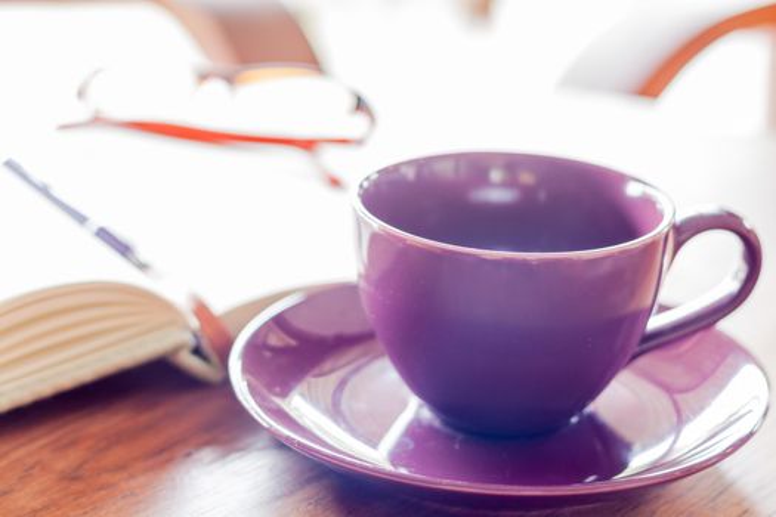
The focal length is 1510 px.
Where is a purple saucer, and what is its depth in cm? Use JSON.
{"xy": [411, 448], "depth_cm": 41.1}
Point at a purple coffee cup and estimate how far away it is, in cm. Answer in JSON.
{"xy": [526, 282], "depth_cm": 38.4}
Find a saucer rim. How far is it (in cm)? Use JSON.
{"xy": [441, 482], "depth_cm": 38.0}
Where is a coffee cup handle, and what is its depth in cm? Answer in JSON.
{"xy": [717, 294], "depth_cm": 43.3}
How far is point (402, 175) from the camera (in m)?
0.453
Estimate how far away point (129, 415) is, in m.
0.444
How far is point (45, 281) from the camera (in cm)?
44.6
